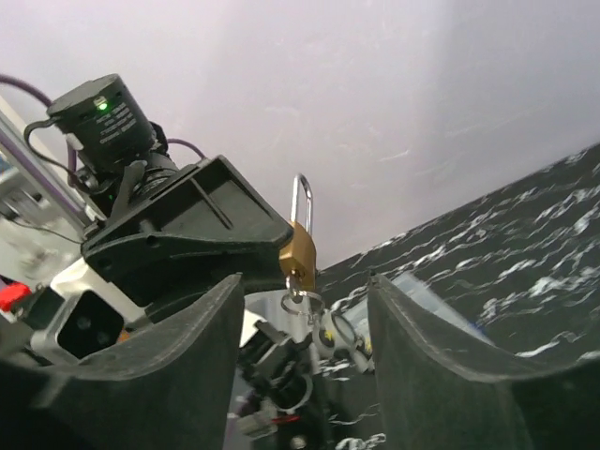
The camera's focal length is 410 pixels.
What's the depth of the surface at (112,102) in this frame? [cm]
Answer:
Around 28.8 centimeters.
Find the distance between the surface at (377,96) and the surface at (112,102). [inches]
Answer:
20.6 inches or so.
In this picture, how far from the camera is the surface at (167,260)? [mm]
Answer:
261 millimeters from the camera.
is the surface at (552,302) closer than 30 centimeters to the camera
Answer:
no
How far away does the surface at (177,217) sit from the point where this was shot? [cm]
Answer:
I'd estimate 24.9 centimeters.
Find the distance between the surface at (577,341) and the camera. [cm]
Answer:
Around 49.2 centimeters.
